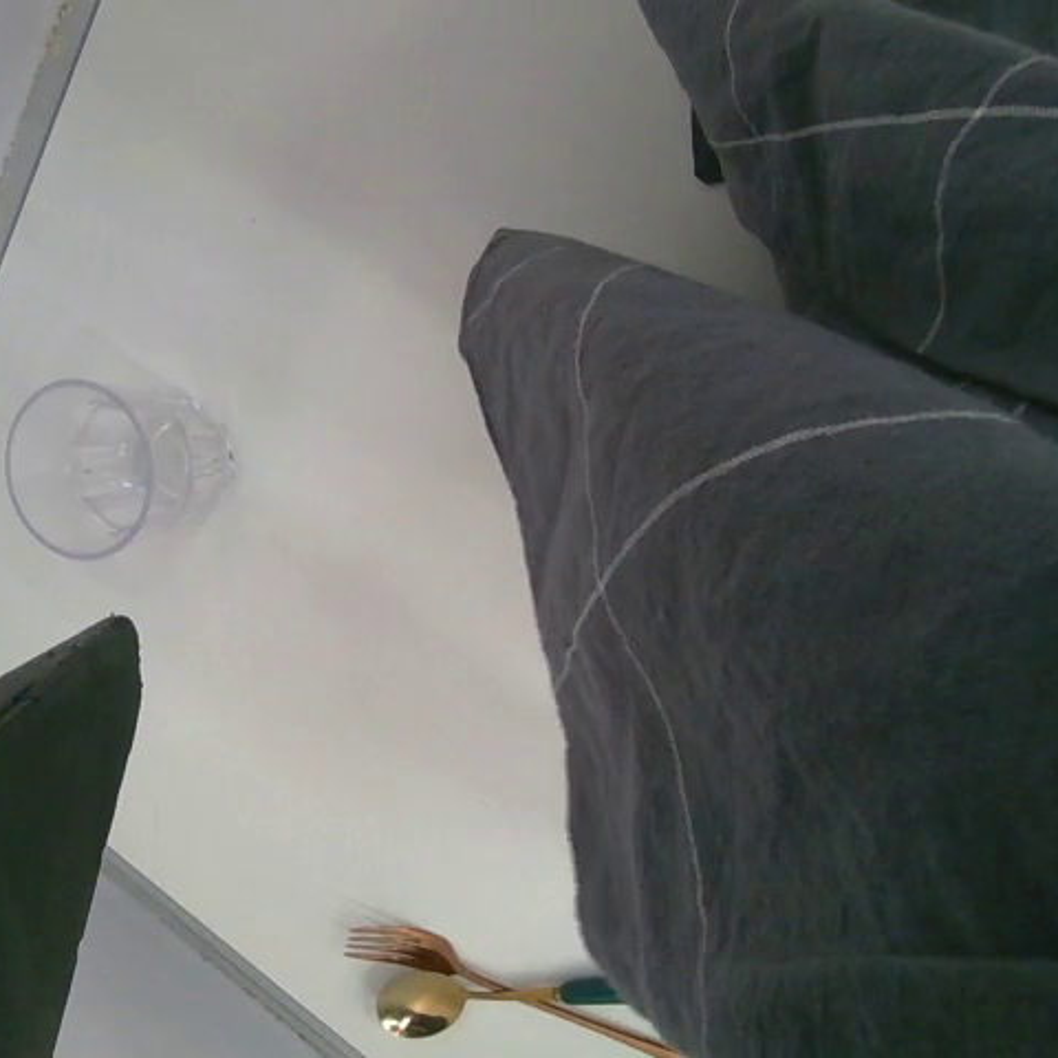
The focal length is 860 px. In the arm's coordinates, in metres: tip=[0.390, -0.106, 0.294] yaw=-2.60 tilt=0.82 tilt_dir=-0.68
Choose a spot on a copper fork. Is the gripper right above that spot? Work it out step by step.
Copper fork: pixel (404, 946)
Going straight down, the gripper lands at: (602, 503)
Error right in the picture ≈ -0.103 m
Error up in the picture ≈ -0.249 m
Picture right, in the arm's axes = (cos(yaw), sin(yaw)) = (cos(-2.60), sin(-2.60)) = (-0.857, -0.516)
Picture up, in the arm's axes = (-sin(yaw), cos(yaw)) = (0.516, -0.857)
Move = error right · picture right + error up · picture up = -0.103 · (-0.857, -0.516) + (-0.249) · (0.516, -0.857) = (-0.040, 0.267) m
Target = tip + move = (0.390, -0.106) + (-0.040, 0.267) = (0.350, 0.161) m
Length of the move = √((-0.040)² + 0.267²) = 0.270 m
Lined up (within 0.02 m)? 0.270 ≥ 0.02, so no
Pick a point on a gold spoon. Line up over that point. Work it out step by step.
Gold spoon: pixel (419, 1003)
Going straight down, the gripper lands at: (602, 503)
Error right in the picture ≈ -0.085 m
Error up in the picture ≈ -0.264 m
Picture right, in the arm's axes = (cos(yaw), sin(yaw)) = (cos(-2.60), sin(-2.60)) = (-0.857, -0.516)
Picture up, in the arm's axes = (-sin(yaw), cos(yaw)) = (0.516, -0.857)
Move = error right · picture right + error up · picture up = -0.085 · (-0.857, -0.516) + (-0.264) · (0.516, -0.857) = (-0.063, 0.270) m
Target = tip + move = (0.390, -0.106) + (-0.063, 0.270) = (0.327, 0.164) m
Length of the move = √((-0.063)² + 0.270²) = 0.277 m
Lined up to begin with (within 0.02 m)? 0.277 ≥ 0.02, so no
